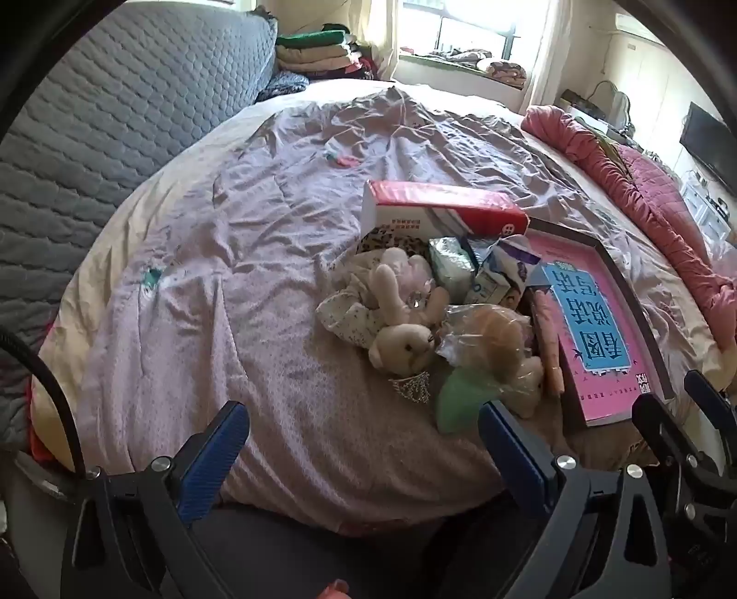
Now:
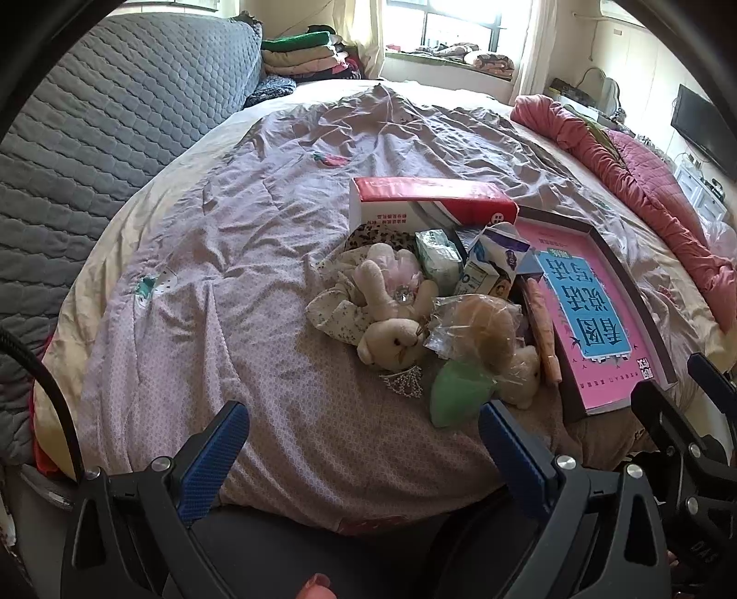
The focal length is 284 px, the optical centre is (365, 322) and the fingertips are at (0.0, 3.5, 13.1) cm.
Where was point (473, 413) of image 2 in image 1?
[475, 416]
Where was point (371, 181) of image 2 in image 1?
[386, 185]
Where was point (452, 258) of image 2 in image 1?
[465, 267]
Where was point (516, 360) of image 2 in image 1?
[523, 370]
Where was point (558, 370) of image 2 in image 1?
[562, 381]
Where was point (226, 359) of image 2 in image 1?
[233, 355]
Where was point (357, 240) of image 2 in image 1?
[370, 243]
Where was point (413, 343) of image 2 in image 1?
[424, 350]
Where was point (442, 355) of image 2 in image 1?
[453, 363]
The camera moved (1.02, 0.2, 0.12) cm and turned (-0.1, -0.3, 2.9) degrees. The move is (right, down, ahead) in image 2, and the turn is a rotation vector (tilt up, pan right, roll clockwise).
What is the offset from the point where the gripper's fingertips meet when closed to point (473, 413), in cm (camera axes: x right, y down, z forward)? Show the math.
Match in image 1: (475, 416)
Lens distortion: too large to triangulate
Estimated depth ~ 19.5 cm
Right of the camera ~ 8.1 cm
Down from the camera ~ 6.9 cm
From the fingertips = (right, down, depth) - fingertips = (8.1, 6.9, 19.5) - (0.0, 3.5, 13.1) = (8.1, 3.4, 6.4) cm
Between the fingers? no
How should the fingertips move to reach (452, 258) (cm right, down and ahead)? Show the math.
Match in image 1: (465, 267)
Lens distortion: too large to triangulate
Estimated depth ~ 21.2 cm
Right of the camera ~ 6.8 cm
Down from the camera ~ -5.0 cm
From the fingertips = (right, down, depth) - fingertips = (6.8, -5.0, 21.2) - (0.0, 3.5, 13.1) = (6.8, -8.5, 8.1) cm
Between the fingers? no
